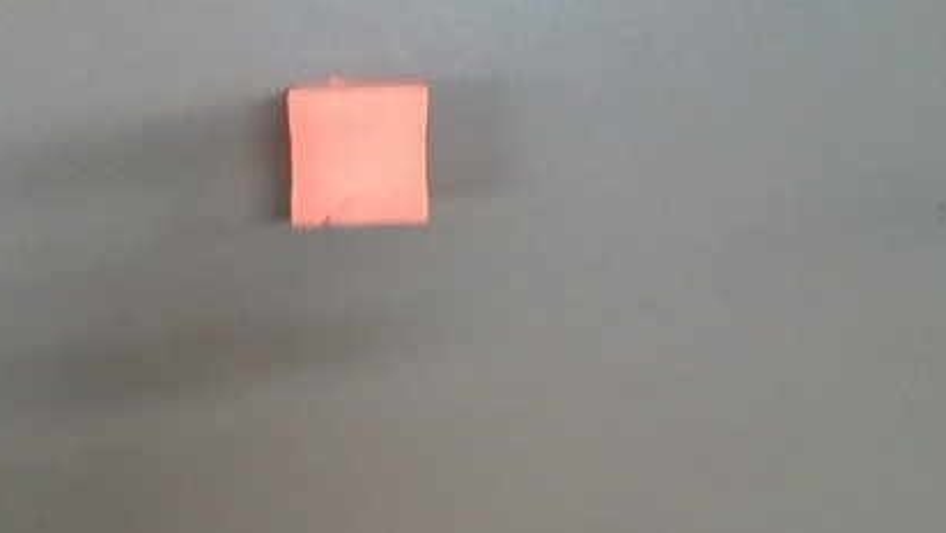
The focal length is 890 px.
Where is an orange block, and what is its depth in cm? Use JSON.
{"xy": [357, 134], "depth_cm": 40.9}
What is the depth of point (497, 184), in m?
0.452
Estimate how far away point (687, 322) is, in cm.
47.2
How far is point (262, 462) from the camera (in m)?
0.492
